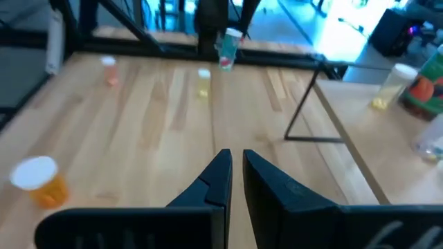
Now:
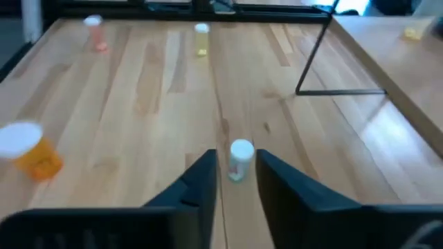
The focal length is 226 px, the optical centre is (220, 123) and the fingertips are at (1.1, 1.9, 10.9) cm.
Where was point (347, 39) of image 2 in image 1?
[325, 104]
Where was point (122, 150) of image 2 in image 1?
[125, 182]
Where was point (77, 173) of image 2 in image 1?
[82, 204]
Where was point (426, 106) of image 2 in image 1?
[380, 175]
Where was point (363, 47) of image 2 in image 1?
[335, 111]
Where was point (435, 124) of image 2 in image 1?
[384, 192]
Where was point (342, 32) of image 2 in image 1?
[321, 94]
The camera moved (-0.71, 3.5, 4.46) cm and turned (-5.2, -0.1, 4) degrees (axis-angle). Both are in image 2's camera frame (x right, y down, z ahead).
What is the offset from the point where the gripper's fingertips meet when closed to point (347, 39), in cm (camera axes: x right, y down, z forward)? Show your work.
In image 1: (325, 104)
Lens distortion: small
Without the rotation = (325, 104) rotated by (5.2, 0.1, -4) degrees = (325, 76)
Shift in y = 76 − 39 = 37 px
Pixels from centre = 76 − 123 = -47 px
Depth = (focal length × move down − pixels from centre × move ahead) ÷ shift = (226 × 3.5 − (-47) × 4.46) ÷ 37 = (791 − (-209.62)) ÷ 37 = 1000.62 ÷ 37 = 27.0 cm
Right of the camera ≈ 15.5 cm
Down from the camera ≈ -10.1 cm
From the fingertips = (right, down, depth) − fingertips = (15.5, -10.1, 27.0) − (1.1, 1.9, 10.9) = (14.4, -12.0, 16.1) cm
Between the fingers? no
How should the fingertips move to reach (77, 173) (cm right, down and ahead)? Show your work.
In image 1: (82, 204)
Lens distortion: small
Without the rotation = (82, 204) rotated by (5.2, 0.1, -4) degrees = (92, 190)
Shift in y = 190 − 173 = 17 px
Pixels from centre = 190 − 123 = 67 px
Depth = (focal length × move down − pixels from centre × move ahead) ÷ shift = (226 × 3.5 − 67 × 4.46) ÷ 17 = (791 − 298.82) ÷ 17 = 492.18 ÷ 17 = 29.0 cm
Right of the camera ≈ -18.5 cm
Down from the camera ≈ 6.6 cm
From the fingertips = (right, down, depth) − fingertips = (-18.5, 6.6, 29.0) − (1.1, 1.9, 10.9) = (-19.6, 4.7, 18.1) cm
Between the fingers? no
